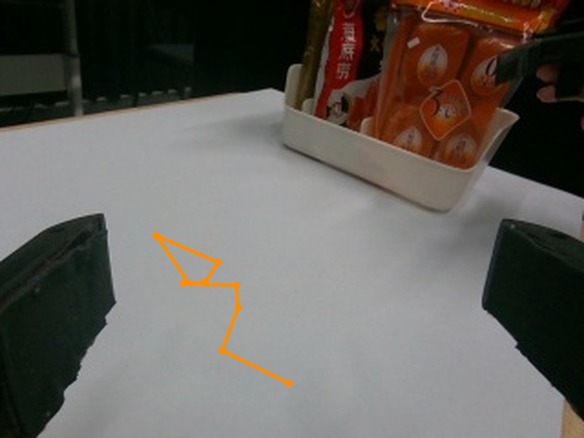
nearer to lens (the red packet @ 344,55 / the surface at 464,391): surface at 464,391
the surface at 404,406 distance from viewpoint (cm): 21
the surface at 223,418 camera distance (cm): 18
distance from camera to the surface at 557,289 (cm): 8
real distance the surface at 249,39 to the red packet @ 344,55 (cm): 113
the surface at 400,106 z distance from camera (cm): 40
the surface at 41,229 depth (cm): 26
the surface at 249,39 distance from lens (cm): 142
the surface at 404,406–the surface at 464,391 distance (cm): 4
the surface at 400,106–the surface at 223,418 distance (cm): 33
